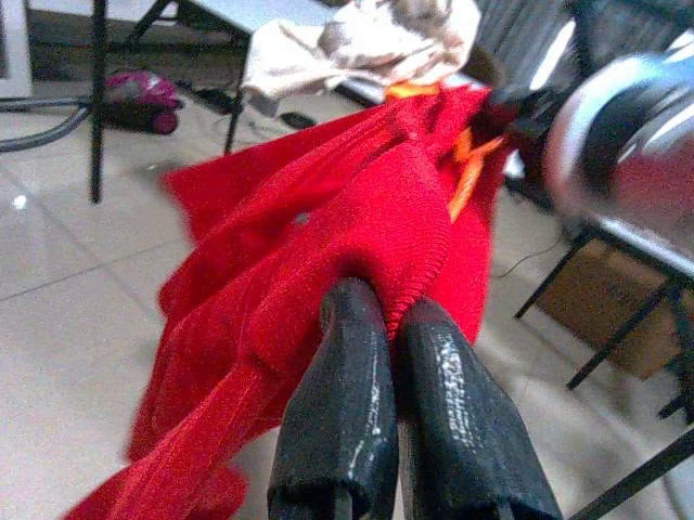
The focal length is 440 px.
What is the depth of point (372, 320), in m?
0.074
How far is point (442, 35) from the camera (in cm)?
76.3
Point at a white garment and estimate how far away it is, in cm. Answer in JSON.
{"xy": [386, 42], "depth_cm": 74.8}
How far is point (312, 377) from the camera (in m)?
0.068
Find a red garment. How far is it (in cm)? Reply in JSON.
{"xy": [370, 176], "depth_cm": 13.4}
